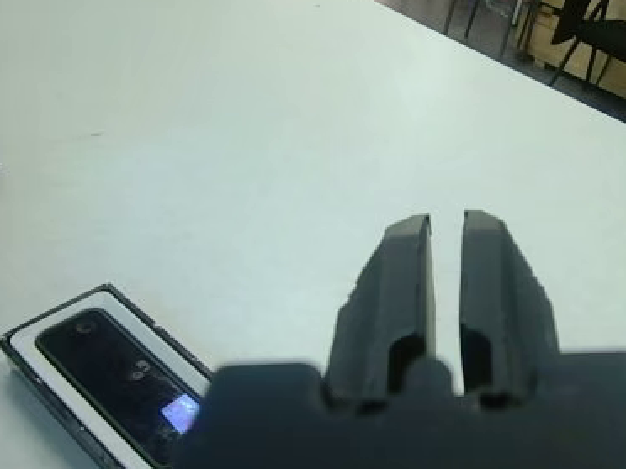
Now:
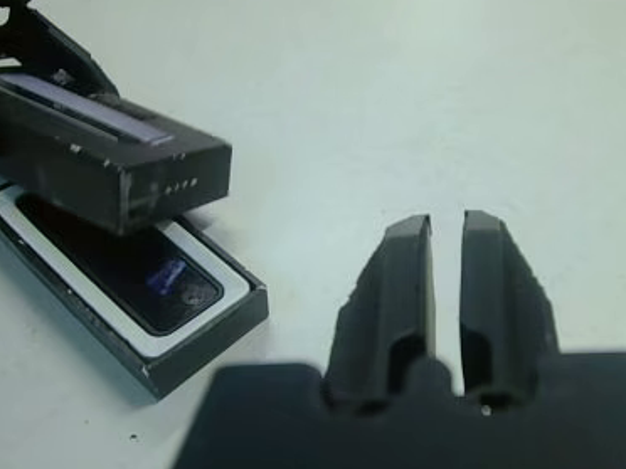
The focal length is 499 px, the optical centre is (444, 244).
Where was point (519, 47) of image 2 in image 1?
[490, 165]
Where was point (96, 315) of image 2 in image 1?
[107, 452]
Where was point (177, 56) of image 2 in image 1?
[182, 186]
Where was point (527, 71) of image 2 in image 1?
[498, 188]
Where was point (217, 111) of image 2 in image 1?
[218, 239]
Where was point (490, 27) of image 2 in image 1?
[464, 147]
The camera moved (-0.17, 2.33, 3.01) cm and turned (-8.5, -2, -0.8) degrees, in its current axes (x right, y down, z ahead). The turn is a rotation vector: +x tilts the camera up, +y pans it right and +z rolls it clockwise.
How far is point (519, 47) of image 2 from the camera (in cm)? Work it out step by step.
Same point in image 1: (490, 165)
Lens distortion: small
Corrected for the turn = (490, 165) rotated by (8.5, 2, 0.8) degrees = (511, 87)
Shift in y = 87 - 47 = 40 px
Pixels from centre = 87 - 244 = -157 px
Depth = (focal length * move down - pixels from centre * move ahead) / shift = (499 * 2.33 - (-157) * 3.01) / 40 = (1162.67 - (-472.57)) / 40 = 1635.24 / 40 = 40.9 cm
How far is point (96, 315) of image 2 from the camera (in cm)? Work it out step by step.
Same point in image 1: (107, 452)
Lens distortion: small
Corrected for the turn = (107, 452) rotated by (8.5, 2, 0.8) degrees = (145, 362)
Shift in x = 145 - 96 = 49 px
Pixels from centre = 145 - 444 = -299 px
Depth = (focal length * move right - pixels from centre * move ahead) / shift = (499 * (-0.17) - (-299) * 3.01) / 49 = (-84.83 - (-899.99)) / 49 = 815.16 / 49 = 16.6 cm
